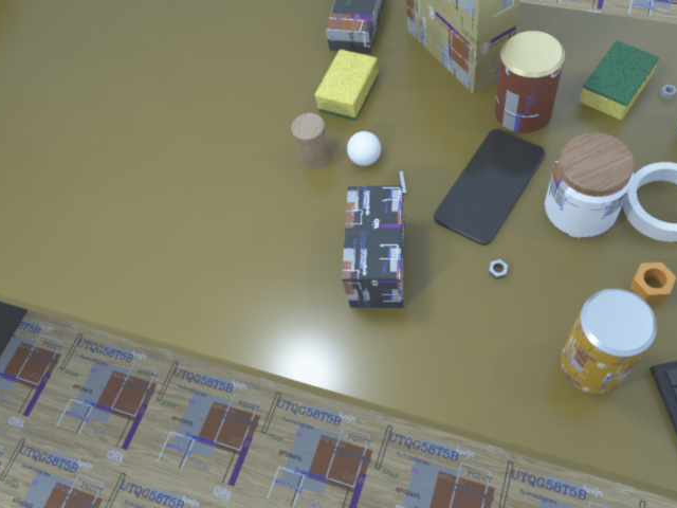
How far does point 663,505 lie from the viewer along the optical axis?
47.63 inches

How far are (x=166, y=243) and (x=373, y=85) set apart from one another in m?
0.354

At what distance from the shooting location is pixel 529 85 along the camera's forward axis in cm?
75.9

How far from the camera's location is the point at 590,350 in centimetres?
58.9

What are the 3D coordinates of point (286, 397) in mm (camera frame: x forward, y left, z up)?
(1415, 111, -307)

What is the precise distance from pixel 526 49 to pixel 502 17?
0.195ft

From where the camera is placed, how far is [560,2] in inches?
73.41

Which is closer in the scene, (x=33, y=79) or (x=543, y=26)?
(x=543, y=26)

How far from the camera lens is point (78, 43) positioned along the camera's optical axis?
1034 mm

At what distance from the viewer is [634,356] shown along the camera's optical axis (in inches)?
22.44

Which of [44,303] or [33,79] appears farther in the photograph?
[33,79]

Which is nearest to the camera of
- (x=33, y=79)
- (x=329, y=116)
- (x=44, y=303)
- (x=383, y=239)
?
(x=383, y=239)

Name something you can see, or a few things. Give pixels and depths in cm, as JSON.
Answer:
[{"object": "phone", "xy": [489, 186], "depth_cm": 80.0}, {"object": "sponge", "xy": [618, 79], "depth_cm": 82.1}, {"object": "cylinder", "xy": [311, 141], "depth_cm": 80.8}]

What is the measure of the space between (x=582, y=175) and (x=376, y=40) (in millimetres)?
408

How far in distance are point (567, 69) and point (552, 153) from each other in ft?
0.479

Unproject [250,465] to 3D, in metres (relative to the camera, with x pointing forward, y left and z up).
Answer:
(1.357, 0.180, -0.432)

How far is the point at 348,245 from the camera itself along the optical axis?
70.8 centimetres

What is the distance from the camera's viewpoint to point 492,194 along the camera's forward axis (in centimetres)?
79.4
